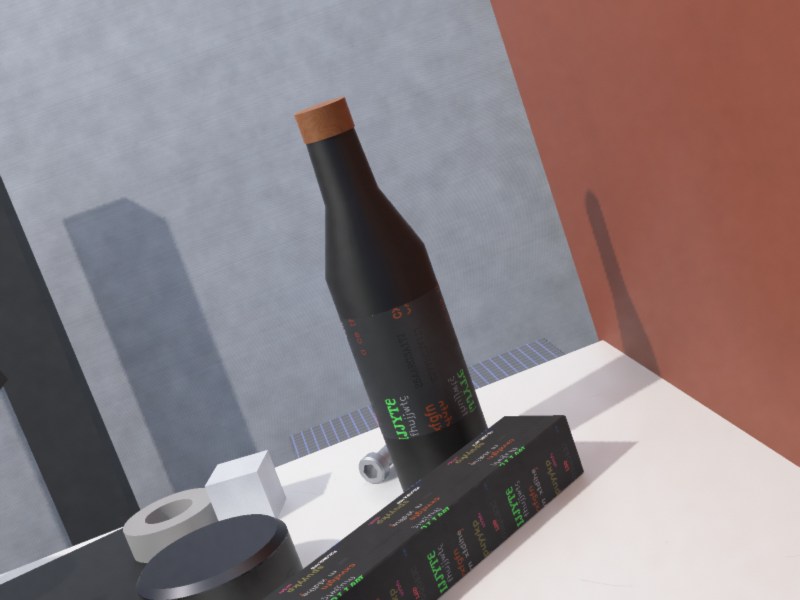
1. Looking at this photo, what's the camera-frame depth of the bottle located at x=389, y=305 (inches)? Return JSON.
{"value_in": 28.8}
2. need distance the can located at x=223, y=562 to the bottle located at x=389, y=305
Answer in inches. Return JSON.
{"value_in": 6.5}
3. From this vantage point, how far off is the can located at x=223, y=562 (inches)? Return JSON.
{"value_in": 26.8}
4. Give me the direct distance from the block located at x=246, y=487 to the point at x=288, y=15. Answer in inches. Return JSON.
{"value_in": 89.4}
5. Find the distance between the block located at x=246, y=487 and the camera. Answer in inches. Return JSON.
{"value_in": 31.8}
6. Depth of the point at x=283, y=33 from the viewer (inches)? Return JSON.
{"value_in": 116.2}
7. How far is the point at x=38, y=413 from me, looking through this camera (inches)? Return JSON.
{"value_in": 97.2}
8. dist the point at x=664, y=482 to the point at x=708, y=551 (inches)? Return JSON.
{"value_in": 3.4}
